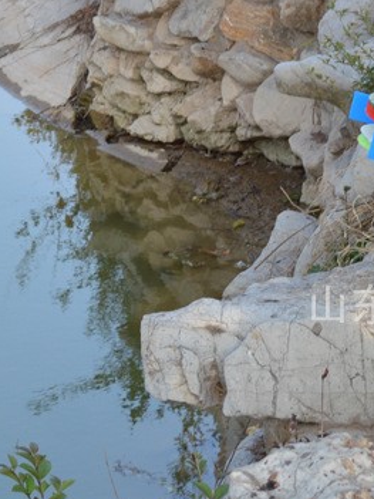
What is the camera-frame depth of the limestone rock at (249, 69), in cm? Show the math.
Edges: (225, 51), (264, 80)
Physical size across the view ≈ 24.4 cm
Apparent size = √((264 − 225)² + (80 − 51)²) = 49 px
Focal length ≈ 1600 px
Distance from the camera = focal length × physical size / apparent size = 1600 × 24.4 / 49 = 796.7 cm
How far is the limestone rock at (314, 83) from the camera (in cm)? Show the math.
Edges: (275, 66), (354, 90)
Physical size across the view ≈ 33.2 cm
Apparent size = √((354 − 275)² + (90 − 66)²) = 83 px
Distance from the camera = focal length × physical size / apparent size = 1600 × 33.2 / 83 = 640.0 cm
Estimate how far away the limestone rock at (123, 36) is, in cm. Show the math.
Edges: (93, 26), (153, 40)
Physical size across the view ≈ 32.2 cm
Apparent size = √((153 − 93)² + (40 − 26)²) = 62 px
Distance from the camera = focal length × physical size / apparent size = 1600 × 32.2 / 62 = 831.0 cm
